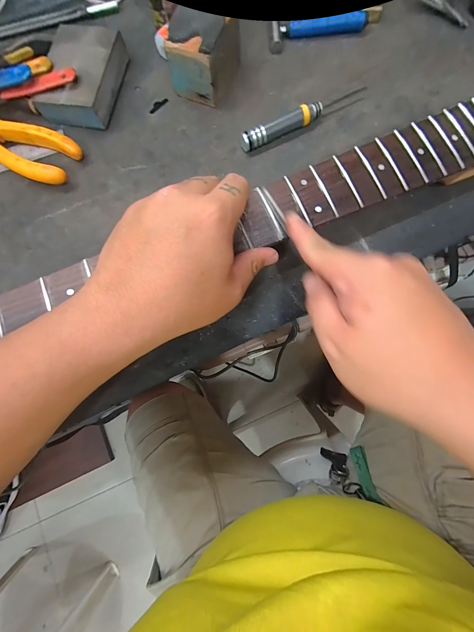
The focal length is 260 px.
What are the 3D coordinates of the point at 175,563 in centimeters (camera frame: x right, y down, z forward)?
(-8.4, 34.0, 35.8)

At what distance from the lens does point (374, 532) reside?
283 mm

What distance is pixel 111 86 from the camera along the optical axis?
28.0 cm

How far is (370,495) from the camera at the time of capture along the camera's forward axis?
1.293 ft

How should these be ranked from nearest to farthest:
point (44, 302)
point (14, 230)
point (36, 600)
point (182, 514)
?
point (44, 302) → point (14, 230) → point (182, 514) → point (36, 600)

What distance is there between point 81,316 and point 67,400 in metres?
0.06

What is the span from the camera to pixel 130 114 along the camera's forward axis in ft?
0.95

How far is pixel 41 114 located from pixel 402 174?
372 millimetres

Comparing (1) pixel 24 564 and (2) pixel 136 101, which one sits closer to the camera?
(2) pixel 136 101

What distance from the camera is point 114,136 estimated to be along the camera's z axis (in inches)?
11.19

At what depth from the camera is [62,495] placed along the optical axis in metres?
0.95

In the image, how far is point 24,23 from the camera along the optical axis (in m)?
0.31

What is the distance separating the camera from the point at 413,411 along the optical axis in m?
0.14

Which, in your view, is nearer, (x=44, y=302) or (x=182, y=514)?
(x=44, y=302)

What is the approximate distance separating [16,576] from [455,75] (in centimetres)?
159.1

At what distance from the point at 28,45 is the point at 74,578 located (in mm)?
1417

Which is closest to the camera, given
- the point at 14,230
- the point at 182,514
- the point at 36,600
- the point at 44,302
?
the point at 44,302

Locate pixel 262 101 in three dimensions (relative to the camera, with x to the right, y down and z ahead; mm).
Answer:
(28, -236, 287)

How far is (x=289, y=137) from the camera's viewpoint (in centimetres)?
27.8

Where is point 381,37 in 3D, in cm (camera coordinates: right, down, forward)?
(16.3, -31.4, 29.4)

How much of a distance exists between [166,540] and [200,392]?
56.2 centimetres

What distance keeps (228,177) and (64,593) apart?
4.604 feet

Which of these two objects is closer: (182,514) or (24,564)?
(182,514)
